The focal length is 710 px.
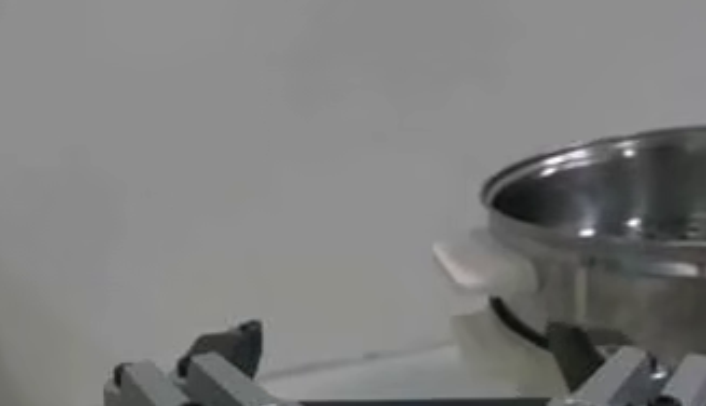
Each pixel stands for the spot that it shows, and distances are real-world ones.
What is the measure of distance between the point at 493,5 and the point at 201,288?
1.330 feet

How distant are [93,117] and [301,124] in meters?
0.196

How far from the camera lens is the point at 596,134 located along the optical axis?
2.394ft

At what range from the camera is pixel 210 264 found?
72.2 centimetres

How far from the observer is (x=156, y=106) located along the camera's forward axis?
2.220 ft

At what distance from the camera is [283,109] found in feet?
2.261

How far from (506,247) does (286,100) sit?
0.339 m

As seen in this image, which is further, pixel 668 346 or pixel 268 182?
pixel 268 182

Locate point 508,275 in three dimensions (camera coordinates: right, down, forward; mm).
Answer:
(87, 40, 399)

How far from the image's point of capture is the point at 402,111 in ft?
2.304

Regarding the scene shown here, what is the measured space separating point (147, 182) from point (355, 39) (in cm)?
24.4

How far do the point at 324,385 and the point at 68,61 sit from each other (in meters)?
0.397

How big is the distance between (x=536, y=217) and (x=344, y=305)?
29.2 centimetres

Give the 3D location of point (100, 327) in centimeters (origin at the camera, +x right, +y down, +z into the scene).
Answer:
(-25.5, 12.4, 72.8)

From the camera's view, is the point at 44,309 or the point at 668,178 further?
the point at 44,309

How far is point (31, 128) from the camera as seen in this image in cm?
67.0

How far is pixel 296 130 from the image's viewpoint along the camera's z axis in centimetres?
69.6

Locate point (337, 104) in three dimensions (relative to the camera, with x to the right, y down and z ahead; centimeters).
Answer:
(-1.5, -9.7, 69.4)

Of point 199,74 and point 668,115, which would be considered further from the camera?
point 668,115

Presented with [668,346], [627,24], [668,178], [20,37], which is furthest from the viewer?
[627,24]

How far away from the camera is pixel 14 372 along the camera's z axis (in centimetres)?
72.9

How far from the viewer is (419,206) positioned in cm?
72.9

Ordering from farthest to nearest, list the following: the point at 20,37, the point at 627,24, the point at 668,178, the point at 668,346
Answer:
the point at 627,24 → the point at 20,37 → the point at 668,178 → the point at 668,346
